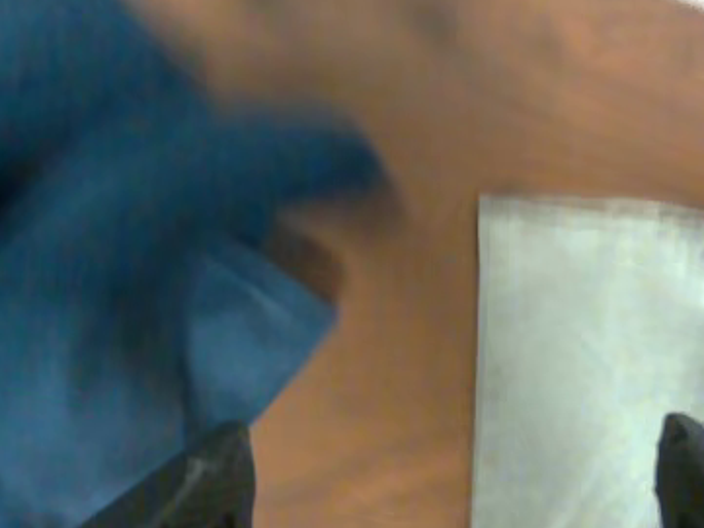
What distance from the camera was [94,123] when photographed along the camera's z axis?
0.292m

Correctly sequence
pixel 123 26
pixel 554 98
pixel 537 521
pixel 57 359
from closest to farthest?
pixel 57 359
pixel 123 26
pixel 537 521
pixel 554 98

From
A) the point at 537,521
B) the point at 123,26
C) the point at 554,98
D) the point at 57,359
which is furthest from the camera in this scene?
the point at 554,98

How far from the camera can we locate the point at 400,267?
0.325 meters

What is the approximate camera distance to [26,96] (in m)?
0.285

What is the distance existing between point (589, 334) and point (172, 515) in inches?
12.46

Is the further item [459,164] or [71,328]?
[459,164]

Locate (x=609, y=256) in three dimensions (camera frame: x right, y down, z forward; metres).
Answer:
(0.154, -0.004, 0.359)

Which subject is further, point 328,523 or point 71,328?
point 328,523

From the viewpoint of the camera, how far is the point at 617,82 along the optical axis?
37.9 cm

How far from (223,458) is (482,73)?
309mm

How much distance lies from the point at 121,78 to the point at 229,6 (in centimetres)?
6.2

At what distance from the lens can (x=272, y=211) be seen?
0.310 meters

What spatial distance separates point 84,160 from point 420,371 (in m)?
0.181

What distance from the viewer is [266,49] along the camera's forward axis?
31.7 centimetres

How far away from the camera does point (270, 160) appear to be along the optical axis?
310 mm

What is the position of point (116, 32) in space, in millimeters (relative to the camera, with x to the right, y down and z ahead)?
(-105, -105, 299)

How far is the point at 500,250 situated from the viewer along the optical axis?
34.0 centimetres

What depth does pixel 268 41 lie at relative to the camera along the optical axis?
1.043 ft

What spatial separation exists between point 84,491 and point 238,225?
0.125 m

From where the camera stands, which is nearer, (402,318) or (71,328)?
(71,328)

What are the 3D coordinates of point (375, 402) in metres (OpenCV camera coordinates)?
(0.013, 0.067, 0.314)

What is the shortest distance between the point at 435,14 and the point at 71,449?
274mm
